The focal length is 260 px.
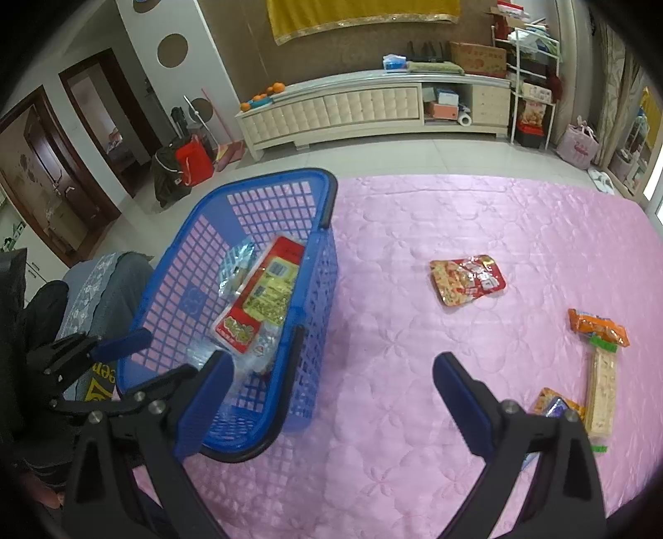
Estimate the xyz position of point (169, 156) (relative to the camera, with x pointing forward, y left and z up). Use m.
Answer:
(1.326, 1.118, 0.851)

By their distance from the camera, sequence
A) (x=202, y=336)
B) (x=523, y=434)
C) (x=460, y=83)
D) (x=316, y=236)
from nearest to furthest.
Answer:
(x=523, y=434), (x=316, y=236), (x=202, y=336), (x=460, y=83)

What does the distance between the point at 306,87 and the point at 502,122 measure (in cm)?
119.2

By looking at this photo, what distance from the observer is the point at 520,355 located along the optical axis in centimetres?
20.5

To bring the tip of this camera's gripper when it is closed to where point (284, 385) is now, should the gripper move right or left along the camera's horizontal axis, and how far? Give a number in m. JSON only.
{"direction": "left", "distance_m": 0.028}

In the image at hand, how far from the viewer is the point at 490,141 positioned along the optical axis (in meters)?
1.157

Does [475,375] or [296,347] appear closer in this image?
[296,347]

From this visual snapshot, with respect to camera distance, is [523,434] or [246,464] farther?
[246,464]

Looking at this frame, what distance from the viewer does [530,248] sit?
26.7 cm

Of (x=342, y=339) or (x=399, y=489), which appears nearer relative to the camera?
(x=399, y=489)

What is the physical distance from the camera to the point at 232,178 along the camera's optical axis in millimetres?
1485

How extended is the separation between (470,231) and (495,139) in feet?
4.762

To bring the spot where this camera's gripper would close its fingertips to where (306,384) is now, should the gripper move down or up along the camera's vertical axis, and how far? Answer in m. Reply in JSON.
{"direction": "down", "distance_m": 0.050}

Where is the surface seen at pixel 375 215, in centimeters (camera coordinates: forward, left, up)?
(35.8, -6.3, 9.4)

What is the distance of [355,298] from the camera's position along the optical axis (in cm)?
29.0

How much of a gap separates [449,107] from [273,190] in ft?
4.684

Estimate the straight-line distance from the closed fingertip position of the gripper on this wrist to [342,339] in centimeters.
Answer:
13.9

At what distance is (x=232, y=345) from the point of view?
0.233 meters

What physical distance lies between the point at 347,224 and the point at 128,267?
24.75 inches

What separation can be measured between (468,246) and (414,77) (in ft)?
4.152

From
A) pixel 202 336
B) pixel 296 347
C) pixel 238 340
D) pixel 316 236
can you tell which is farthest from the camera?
pixel 202 336

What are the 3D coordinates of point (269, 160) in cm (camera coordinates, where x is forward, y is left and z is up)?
(148.5, 40.8, 78.0)

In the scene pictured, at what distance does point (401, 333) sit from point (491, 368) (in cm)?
10.5

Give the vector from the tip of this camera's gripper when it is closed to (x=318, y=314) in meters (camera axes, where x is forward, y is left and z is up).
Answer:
(0.090, 0.013, 0.007)

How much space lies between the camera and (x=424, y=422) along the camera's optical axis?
0.199 meters

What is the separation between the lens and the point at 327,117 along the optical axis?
1252 millimetres

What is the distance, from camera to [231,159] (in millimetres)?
1677
